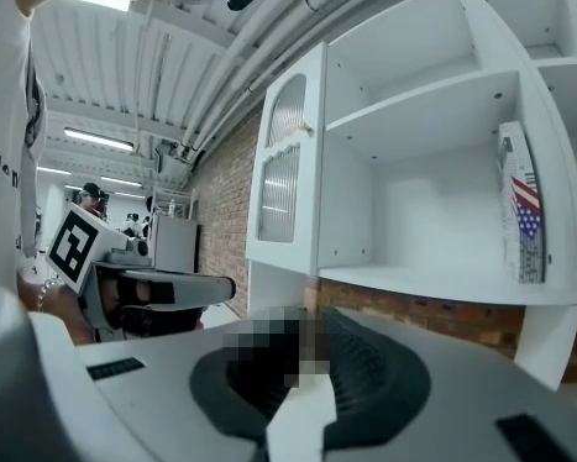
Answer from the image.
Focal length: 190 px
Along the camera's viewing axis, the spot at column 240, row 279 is 53.8 inches out.
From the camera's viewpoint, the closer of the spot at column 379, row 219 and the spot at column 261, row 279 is the spot at column 379, row 219.
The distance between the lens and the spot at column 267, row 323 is 3.6 inches.
